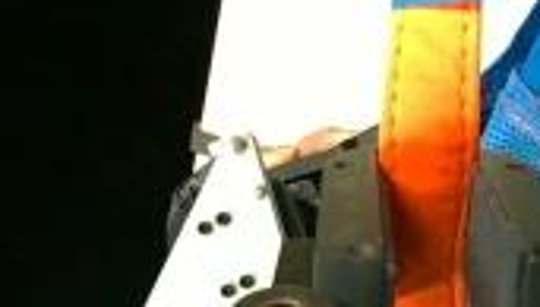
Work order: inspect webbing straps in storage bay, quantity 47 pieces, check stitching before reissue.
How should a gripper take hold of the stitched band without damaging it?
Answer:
Pinch it gently across its flat faces and avoid snagging the stitching along its edges.
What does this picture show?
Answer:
It shows a close-up of an orange stitched strap among dark grey and white mechanical parts, with some blue woven material at the right.
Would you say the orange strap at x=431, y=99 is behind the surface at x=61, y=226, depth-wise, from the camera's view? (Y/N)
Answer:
N
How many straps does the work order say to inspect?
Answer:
47 pieces
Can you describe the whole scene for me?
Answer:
An orange strap with stitched edges hangs down in front of dark grey mechanical parts, next to a white plate with screws and holes. Blue woven material shows at the right, a bright white surface fills the area behind, and the left side is almost entirely black.
